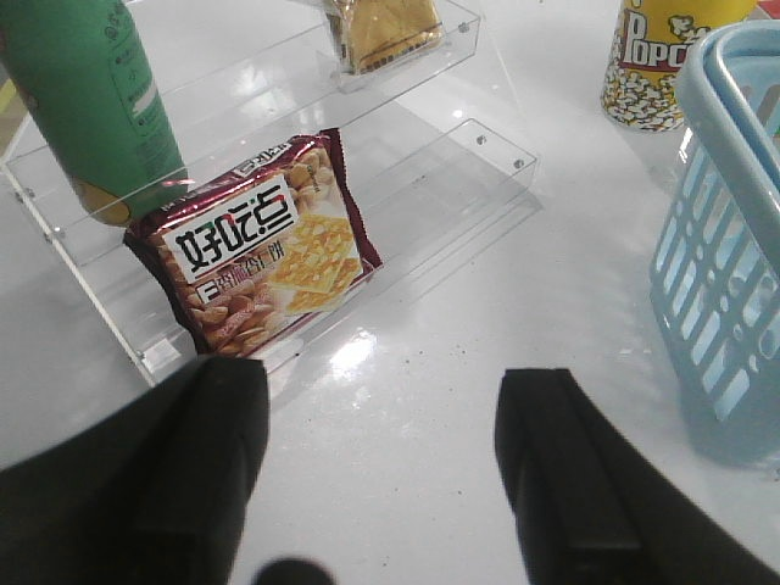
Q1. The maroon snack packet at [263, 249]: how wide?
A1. 13.7 centimetres.

